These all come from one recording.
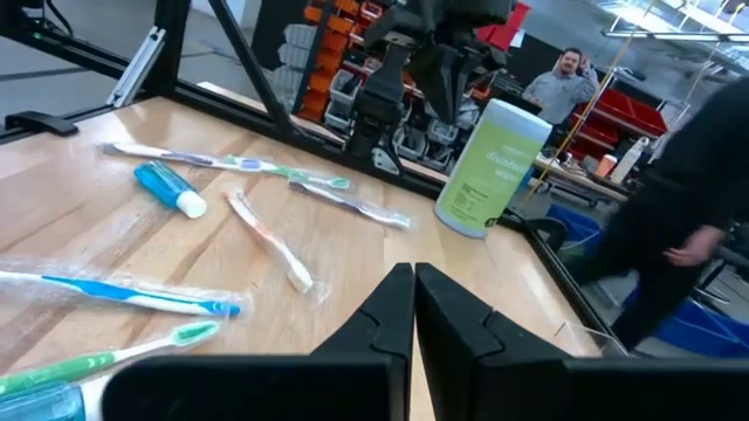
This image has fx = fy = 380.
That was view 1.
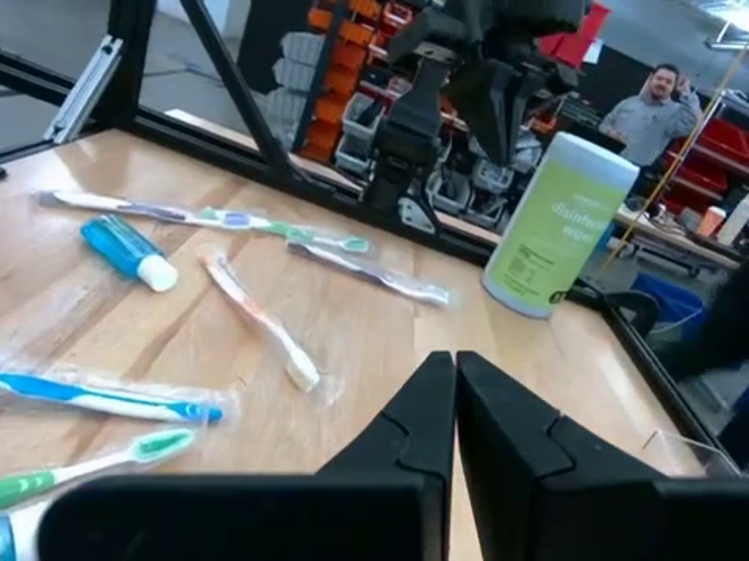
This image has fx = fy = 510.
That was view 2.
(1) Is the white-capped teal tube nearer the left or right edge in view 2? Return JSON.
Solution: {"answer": "left"}
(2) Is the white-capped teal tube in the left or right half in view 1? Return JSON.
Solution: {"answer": "left"}
